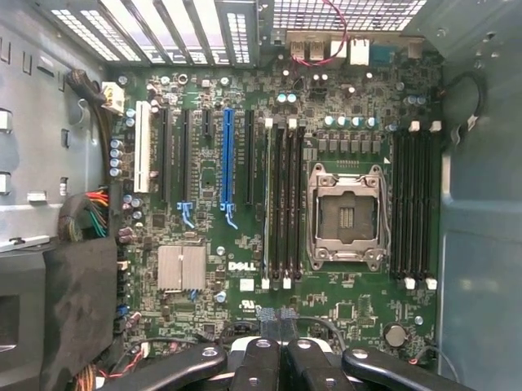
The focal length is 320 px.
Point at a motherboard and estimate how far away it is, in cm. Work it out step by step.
Pixel: (263, 203)
Edges: (123, 198), (437, 204)
Apparent span = √((437 - 123)² + (204 - 198)²) = 314 px
Physical span ≈ 30.6 cm
Depth = focal length × physical span / apparent span = 320 × 30.6 / 314 = 31.2 cm
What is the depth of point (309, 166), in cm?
31.5
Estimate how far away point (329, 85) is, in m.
0.315
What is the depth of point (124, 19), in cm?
23.3
